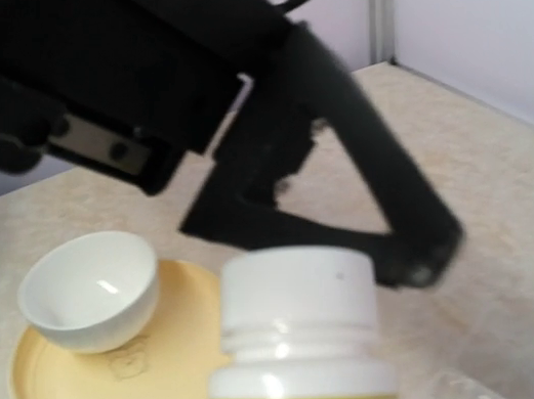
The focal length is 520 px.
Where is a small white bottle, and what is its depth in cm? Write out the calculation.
Pixel: (298, 304)
Opposite edges: (222, 336), (377, 336)
Size in the image = 377 - 222 = 155 px
Physical size ≈ 2.5 cm
Depth = focal length · physical size / size in the image = 520 · 2.5 / 155 = 8.4 cm
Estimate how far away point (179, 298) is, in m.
0.462
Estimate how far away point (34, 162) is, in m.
0.109
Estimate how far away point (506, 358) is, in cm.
38.4
